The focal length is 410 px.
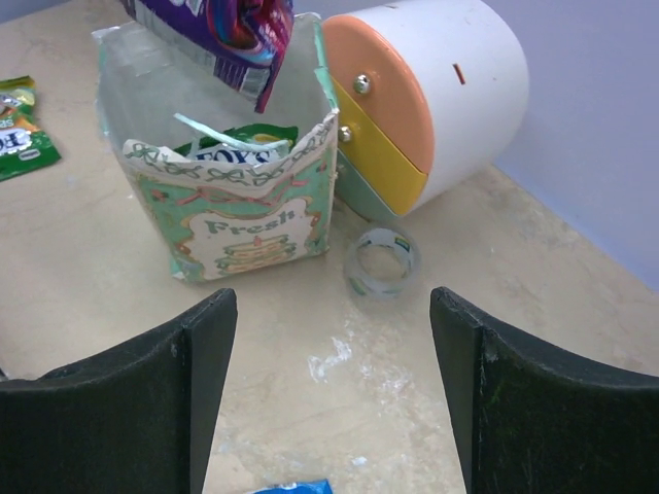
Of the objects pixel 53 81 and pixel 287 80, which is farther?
pixel 53 81

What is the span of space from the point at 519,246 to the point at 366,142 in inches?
12.33

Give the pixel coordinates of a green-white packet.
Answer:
[244,149]

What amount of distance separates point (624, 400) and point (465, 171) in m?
0.471

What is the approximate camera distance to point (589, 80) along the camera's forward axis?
0.527m

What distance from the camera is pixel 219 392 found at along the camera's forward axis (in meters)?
0.128

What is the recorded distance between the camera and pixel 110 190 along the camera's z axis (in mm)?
547

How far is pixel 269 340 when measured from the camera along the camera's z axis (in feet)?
1.612

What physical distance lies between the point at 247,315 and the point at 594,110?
1.761 feet

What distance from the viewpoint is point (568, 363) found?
0.258 feet

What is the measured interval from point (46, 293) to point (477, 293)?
0.550 meters

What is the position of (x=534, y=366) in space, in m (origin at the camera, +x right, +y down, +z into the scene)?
(0.038, 0.022, 0.077)

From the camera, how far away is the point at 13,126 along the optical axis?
1.739 feet

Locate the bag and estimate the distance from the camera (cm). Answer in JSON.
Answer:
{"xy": [248, 220], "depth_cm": 37.1}

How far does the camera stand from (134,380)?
75 millimetres

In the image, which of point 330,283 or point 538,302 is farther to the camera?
point 538,302

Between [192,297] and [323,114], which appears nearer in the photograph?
[323,114]

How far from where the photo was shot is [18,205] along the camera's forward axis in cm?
51.6

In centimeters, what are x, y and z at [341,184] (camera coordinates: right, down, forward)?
(0.7, -9.3, 55.6)
